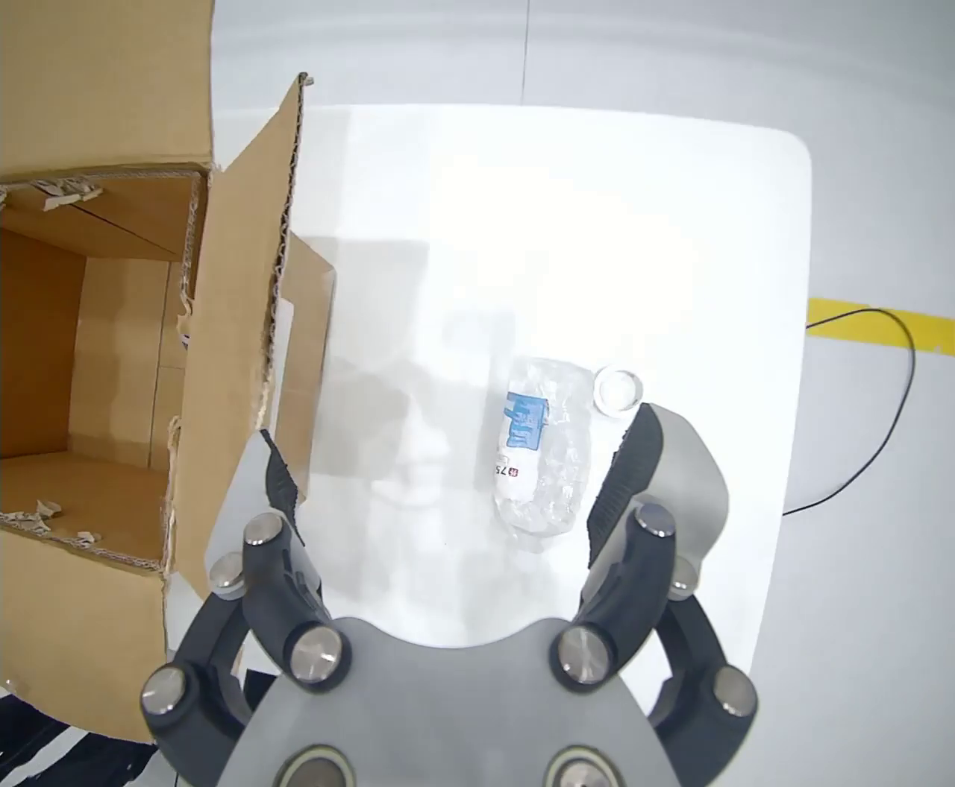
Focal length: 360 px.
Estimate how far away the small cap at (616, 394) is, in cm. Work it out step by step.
Physical size ≈ 4.5 cm
Endpoints: (611, 417), (622, 369)
Apparent size = √((622 - 611)² + (417 - 369)²) = 49 px
Distance from the camera = focal length × physical size / apparent size = 360 × 4.5 / 49 = 33.1 cm
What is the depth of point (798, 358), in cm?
31.6
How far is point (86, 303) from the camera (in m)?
0.363
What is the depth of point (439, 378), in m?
0.345
